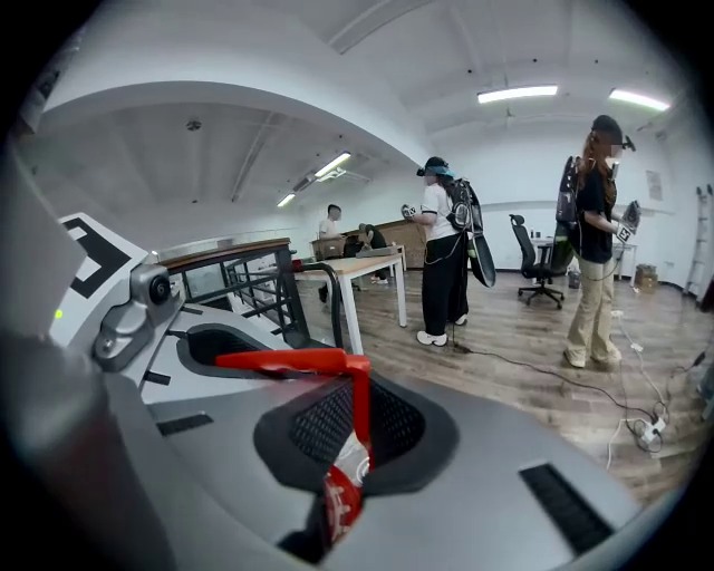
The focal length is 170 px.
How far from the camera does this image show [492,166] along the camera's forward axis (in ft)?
8.137

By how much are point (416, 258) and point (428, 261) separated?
3.448m

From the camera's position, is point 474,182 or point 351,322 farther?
point 474,182

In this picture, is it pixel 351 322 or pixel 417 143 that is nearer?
pixel 351 322

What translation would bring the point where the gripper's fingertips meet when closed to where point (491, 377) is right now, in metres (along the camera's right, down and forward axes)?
(0.872, 0.536, 0.746)

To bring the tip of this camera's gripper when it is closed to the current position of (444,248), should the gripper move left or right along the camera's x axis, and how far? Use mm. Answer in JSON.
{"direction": "right", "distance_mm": 667}

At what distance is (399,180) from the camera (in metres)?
3.992

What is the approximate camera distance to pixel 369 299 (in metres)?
2.836

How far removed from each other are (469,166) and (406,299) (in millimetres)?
3275

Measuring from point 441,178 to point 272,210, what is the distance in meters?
6.992

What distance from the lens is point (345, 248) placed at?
3052 mm

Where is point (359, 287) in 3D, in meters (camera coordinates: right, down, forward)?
(0.015, -0.007, 3.638)

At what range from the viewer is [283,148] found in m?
3.134

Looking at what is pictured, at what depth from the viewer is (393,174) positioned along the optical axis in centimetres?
403.9

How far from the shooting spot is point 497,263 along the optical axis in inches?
123.61

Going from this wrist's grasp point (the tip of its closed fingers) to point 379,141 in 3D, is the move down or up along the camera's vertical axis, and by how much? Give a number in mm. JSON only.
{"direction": "up", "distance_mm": 1869}

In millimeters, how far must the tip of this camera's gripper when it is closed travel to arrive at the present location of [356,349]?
1137

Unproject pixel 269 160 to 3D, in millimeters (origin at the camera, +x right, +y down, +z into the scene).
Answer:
(-2318, -3304, 3427)

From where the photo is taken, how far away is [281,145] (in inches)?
117.48

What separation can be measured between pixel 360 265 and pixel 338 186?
214.09 inches

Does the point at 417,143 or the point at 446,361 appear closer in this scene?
the point at 446,361

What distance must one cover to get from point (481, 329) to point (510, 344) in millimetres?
326

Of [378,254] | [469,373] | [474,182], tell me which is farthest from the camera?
[474,182]

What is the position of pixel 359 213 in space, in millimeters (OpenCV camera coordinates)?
(23, -2413, 5206)

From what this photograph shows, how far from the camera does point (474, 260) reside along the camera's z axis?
3.756 ft

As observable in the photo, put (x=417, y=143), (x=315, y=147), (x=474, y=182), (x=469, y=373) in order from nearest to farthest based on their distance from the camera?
1. (x=469, y=373)
2. (x=417, y=143)
3. (x=474, y=182)
4. (x=315, y=147)

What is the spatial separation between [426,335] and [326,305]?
6.330 feet
